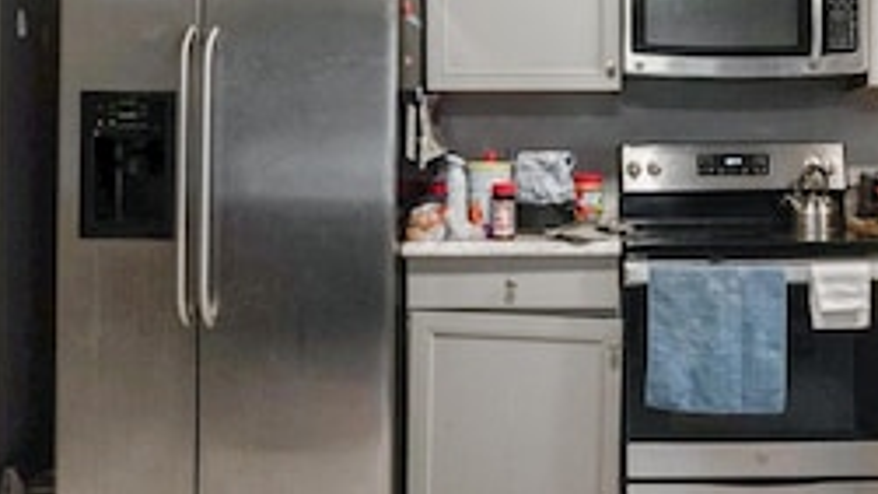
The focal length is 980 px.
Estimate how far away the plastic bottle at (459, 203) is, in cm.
296.5
